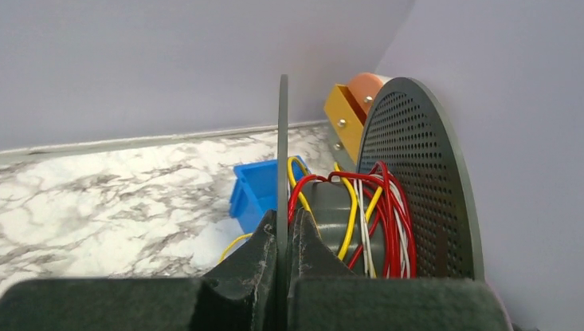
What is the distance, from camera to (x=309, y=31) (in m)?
0.788

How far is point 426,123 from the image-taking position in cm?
14.7

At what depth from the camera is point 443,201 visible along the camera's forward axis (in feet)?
0.422

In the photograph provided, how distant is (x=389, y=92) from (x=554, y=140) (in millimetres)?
667

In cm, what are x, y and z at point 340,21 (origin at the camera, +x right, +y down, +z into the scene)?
(11.5, -33.5, 80.9)

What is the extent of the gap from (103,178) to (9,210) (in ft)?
0.491

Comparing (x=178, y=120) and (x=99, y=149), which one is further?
(x=178, y=120)

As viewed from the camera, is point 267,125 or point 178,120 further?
point 267,125

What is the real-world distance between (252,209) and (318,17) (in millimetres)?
451

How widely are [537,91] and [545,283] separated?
0.411 meters

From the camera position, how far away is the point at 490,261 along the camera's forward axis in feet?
2.643

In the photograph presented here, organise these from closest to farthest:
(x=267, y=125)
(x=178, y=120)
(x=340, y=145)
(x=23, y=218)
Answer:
(x=23, y=218) < (x=178, y=120) < (x=340, y=145) < (x=267, y=125)

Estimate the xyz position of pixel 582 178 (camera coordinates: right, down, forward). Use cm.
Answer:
(55.8, 2.4, 63.0)

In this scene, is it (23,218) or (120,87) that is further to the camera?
(120,87)

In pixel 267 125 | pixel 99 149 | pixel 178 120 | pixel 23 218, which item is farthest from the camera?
pixel 267 125

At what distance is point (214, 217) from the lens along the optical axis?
0.695 meters

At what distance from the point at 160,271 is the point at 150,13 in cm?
43.7

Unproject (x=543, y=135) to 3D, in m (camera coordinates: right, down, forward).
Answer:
(0.513, -0.060, 0.675)

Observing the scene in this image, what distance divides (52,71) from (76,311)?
70.1cm

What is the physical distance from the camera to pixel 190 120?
0.817 m

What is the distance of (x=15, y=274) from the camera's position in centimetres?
51.8

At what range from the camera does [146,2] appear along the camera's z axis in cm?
58.4

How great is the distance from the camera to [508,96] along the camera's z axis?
2.365 ft
